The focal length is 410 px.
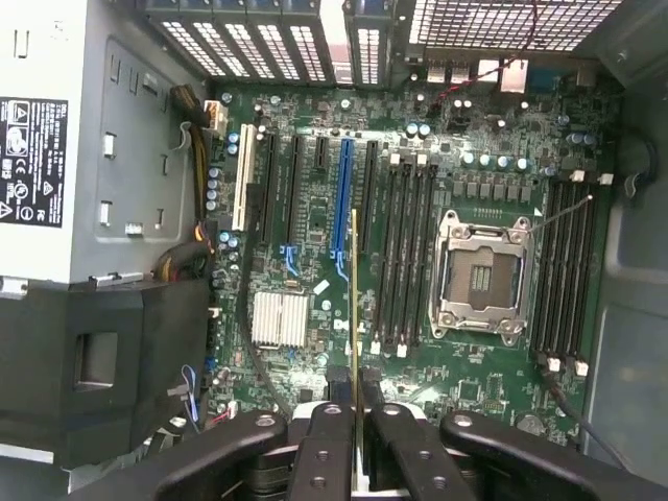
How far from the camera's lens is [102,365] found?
226mm

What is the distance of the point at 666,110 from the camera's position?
0.265 m

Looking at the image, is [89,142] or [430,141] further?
[430,141]

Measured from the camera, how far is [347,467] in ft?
0.265

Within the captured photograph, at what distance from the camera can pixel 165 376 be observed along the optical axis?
0.268m

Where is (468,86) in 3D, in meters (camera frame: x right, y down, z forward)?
(0.102, -0.128, 0.309)

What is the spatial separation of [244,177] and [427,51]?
16.7 cm

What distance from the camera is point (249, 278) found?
34.7 centimetres

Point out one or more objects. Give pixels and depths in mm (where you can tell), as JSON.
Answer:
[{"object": "power supply", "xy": [52, 136], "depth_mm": 207}, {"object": "ram", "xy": [355, 303]}, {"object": "processor socket", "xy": [480, 278], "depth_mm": 325}, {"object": "silver heatsink", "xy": [280, 319], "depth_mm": 339}]

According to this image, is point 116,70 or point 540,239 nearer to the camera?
point 116,70

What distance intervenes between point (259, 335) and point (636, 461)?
0.276 m

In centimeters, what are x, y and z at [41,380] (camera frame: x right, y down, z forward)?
(-15.1, 6.5, 21.1)

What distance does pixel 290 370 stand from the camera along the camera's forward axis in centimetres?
34.6

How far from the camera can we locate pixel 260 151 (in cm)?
34.4

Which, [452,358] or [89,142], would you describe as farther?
[452,358]

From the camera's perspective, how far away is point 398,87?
330mm

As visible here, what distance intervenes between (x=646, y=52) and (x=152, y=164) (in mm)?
311

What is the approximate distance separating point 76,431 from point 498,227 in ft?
1.015
